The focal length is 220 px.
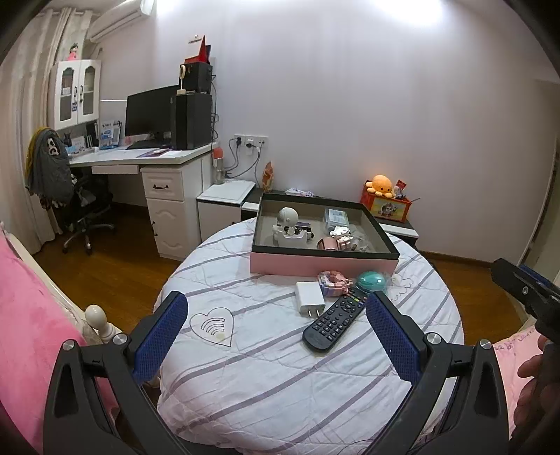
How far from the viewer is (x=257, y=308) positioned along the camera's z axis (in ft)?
1.013

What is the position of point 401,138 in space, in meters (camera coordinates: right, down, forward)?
(0.914, -0.663, 1.264)

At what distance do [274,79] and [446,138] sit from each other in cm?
136.6

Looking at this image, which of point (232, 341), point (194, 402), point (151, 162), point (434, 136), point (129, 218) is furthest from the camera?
point (129, 218)

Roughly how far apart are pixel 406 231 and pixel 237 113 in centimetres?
141.9

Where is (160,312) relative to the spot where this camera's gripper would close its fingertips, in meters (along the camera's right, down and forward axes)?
(-0.051, 0.002, -0.049)

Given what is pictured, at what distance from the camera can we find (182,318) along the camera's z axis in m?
0.098

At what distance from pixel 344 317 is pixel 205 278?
9.27 inches

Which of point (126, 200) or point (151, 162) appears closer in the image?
point (151, 162)

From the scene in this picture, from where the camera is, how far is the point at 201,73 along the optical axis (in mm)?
1034

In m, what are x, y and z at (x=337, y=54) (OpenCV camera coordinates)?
(0.421, -1.189, 1.049)

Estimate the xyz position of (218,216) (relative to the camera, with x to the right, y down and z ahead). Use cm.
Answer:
(-36.5, -8.8, 135.5)

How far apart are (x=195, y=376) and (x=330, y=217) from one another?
441 millimetres

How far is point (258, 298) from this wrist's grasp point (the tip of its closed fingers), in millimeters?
212

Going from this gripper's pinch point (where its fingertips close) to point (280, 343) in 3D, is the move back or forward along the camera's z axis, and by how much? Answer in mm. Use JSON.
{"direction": "forward", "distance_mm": 129}

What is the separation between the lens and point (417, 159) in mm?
1306

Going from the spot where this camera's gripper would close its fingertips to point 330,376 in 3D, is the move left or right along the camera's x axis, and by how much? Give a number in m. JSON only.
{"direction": "right", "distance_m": 0.070}

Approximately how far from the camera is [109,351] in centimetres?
5.2

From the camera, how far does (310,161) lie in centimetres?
146.8

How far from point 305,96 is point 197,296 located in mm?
1408

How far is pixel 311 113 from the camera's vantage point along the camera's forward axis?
51.12 inches

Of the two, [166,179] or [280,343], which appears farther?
[166,179]

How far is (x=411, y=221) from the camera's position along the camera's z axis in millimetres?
1551

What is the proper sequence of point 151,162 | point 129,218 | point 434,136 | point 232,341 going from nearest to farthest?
point 232,341 → point 151,162 → point 434,136 → point 129,218

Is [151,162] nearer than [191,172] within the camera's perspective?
Yes

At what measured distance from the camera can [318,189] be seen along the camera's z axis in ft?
5.118

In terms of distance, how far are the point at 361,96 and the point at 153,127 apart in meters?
1.522
